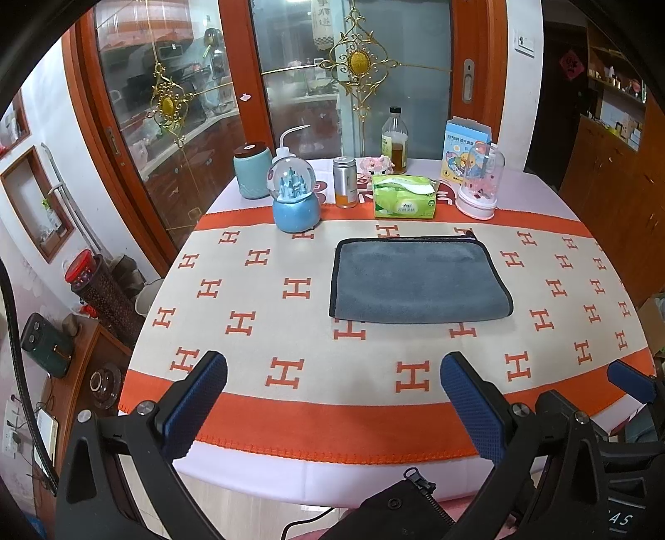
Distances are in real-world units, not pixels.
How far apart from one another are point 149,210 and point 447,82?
53.80 inches

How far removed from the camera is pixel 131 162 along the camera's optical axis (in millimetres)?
790

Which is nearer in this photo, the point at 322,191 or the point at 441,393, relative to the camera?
the point at 441,393

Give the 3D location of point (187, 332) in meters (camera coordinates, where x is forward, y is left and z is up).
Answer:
(0.386, 0.247, -0.087)

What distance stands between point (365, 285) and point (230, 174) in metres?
0.81

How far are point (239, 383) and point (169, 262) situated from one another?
4.115 feet

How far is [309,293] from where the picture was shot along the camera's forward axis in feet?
1.38

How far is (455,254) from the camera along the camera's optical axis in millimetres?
435

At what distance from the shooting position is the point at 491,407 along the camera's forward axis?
2.65 inches

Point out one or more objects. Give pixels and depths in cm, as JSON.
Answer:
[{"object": "small metal can", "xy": [346, 182], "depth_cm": 53.1}, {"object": "green tissue pack", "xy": [404, 202], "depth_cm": 49.4}, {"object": "tabletop", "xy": [258, 340], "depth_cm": 36.9}, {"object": "teal jar", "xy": [251, 170], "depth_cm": 57.9}, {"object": "grey towel", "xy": [420, 283], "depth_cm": 40.1}, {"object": "blue snow globe", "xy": [295, 199], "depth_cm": 47.8}]

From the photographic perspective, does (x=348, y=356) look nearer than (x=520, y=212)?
Yes

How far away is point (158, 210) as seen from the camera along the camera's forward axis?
3.371ft

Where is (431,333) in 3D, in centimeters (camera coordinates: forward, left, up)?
(35.1, -14.7, -7.7)

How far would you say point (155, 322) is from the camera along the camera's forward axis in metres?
0.40

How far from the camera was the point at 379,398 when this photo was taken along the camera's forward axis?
0.980 feet

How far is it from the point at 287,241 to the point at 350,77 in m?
0.56

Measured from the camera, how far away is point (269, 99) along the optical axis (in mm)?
663

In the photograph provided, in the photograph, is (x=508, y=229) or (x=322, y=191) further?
(x=322, y=191)
